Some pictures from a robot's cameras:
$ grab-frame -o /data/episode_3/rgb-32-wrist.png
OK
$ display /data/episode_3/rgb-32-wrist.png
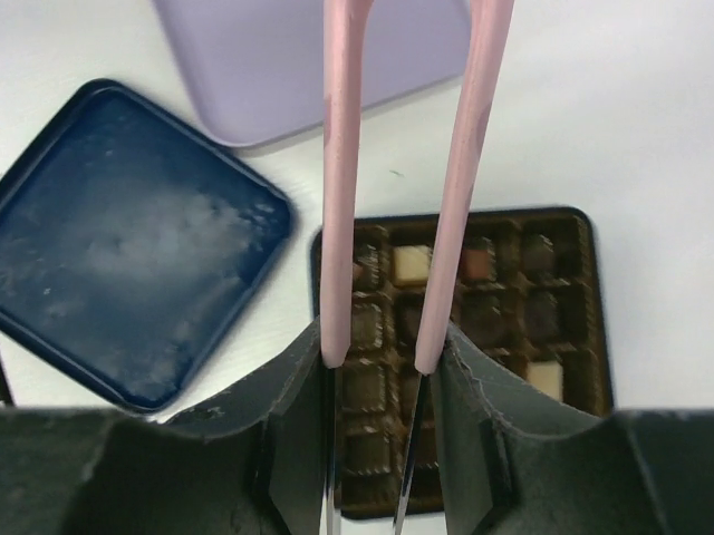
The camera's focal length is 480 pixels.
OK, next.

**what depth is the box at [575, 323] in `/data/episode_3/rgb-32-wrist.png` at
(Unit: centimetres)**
Approximately 31.0 cm.

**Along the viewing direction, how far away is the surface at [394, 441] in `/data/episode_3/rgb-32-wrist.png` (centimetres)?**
29.5 cm.

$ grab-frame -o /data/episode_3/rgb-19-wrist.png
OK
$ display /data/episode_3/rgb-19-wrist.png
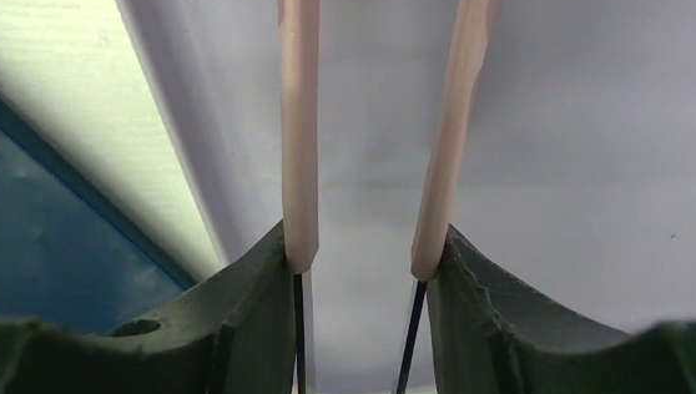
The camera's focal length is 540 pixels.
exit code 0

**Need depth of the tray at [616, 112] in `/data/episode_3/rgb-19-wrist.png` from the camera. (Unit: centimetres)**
The camera is 15.7 cm from the tray at [616, 112] in `/data/episode_3/rgb-19-wrist.png`.

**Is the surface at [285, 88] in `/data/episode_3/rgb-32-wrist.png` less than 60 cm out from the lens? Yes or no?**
yes

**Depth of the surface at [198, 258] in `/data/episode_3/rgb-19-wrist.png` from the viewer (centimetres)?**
About 18.8 cm from the camera.

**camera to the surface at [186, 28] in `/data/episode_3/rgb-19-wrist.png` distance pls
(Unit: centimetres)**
It's roughly 13.7 cm from the lens.

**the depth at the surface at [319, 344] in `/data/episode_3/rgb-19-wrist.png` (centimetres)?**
Roughly 22.0 cm from the viewpoint.

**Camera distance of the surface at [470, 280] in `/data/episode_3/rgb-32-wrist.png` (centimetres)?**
The camera is 31.5 cm from the surface at [470, 280] in `/data/episode_3/rgb-32-wrist.png`.

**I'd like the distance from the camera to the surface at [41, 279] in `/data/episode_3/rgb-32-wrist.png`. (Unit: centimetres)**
The camera is 35.1 cm from the surface at [41, 279] in `/data/episode_3/rgb-32-wrist.png`.

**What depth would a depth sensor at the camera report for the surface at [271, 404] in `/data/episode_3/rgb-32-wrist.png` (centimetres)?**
8.1 cm from the camera.

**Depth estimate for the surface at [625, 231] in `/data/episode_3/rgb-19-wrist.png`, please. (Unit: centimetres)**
Around 18.8 cm.

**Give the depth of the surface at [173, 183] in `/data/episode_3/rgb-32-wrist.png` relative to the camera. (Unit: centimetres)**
35.8 cm from the camera.

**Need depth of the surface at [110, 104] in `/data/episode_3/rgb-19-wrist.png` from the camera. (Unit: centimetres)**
Roughly 15.1 cm.

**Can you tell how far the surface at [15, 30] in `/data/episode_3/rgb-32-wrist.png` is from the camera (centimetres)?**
It's 37.1 cm away.

